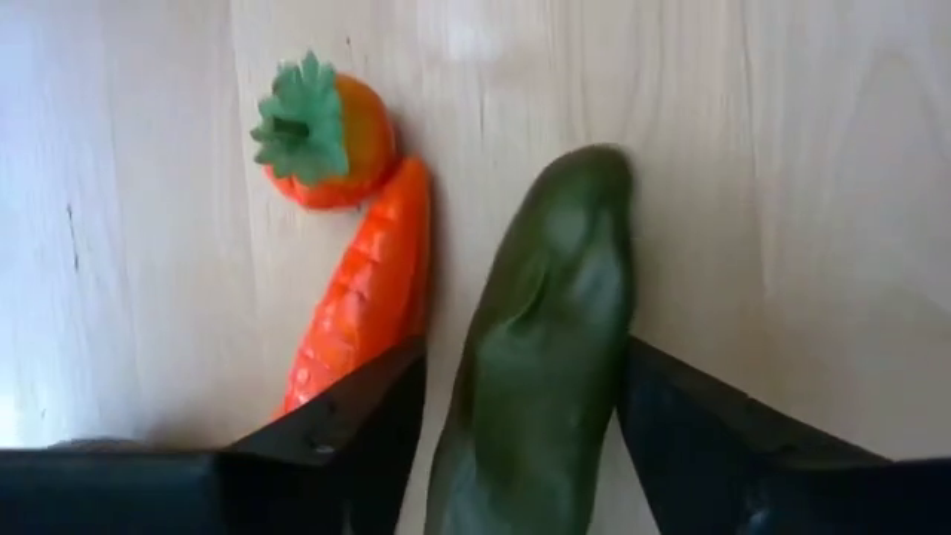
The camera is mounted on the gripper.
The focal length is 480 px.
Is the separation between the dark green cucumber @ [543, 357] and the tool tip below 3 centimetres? Yes.
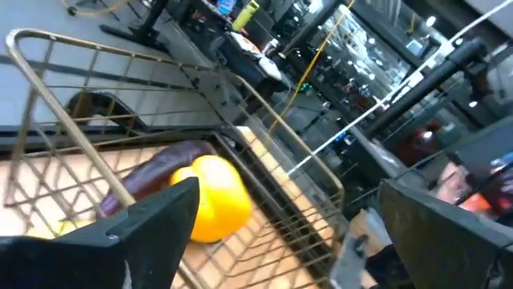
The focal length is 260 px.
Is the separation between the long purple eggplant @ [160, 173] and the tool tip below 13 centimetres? No.
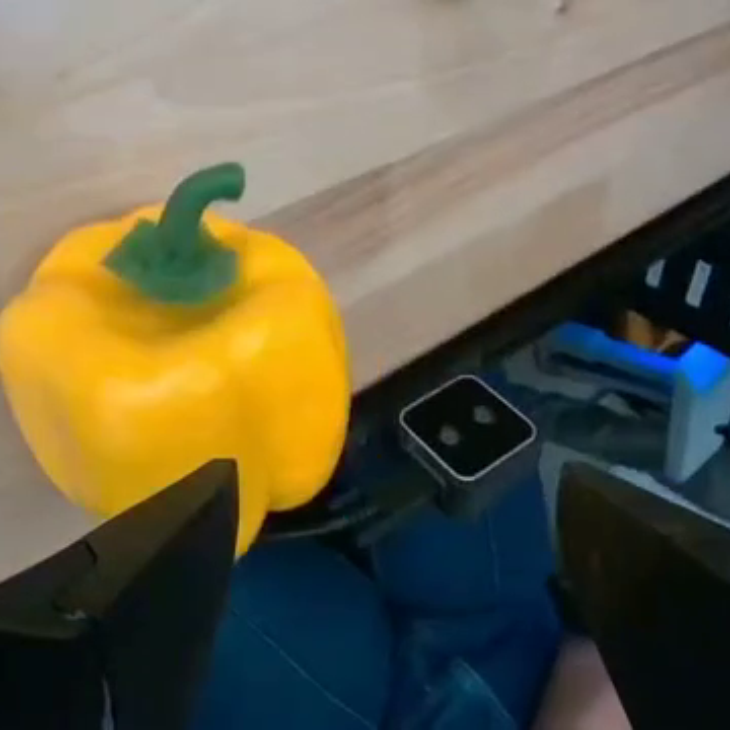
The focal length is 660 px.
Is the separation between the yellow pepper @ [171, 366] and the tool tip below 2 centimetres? No.
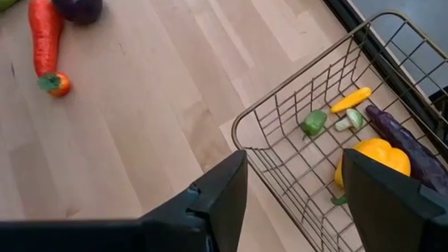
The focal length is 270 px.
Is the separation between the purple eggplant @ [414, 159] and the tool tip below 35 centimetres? Yes.
